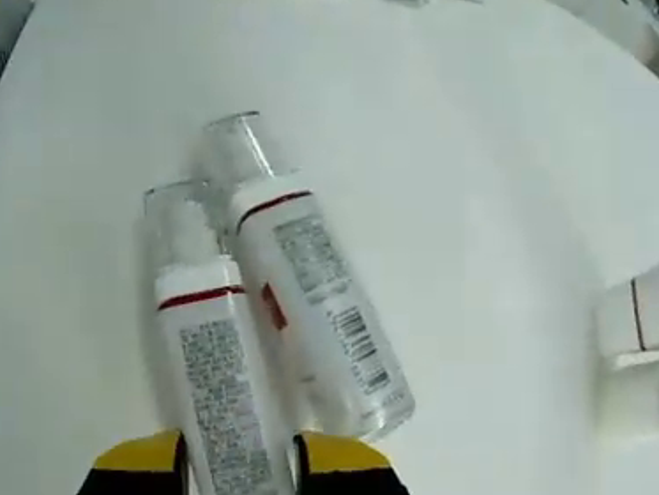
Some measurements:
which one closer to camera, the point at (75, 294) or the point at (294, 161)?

the point at (75, 294)

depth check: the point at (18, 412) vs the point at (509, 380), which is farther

the point at (509, 380)

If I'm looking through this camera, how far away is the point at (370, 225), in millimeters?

160 millimetres

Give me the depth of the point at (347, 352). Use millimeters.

114 millimetres

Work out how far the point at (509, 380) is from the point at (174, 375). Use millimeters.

145 millimetres

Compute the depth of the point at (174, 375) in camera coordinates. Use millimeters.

101 millimetres

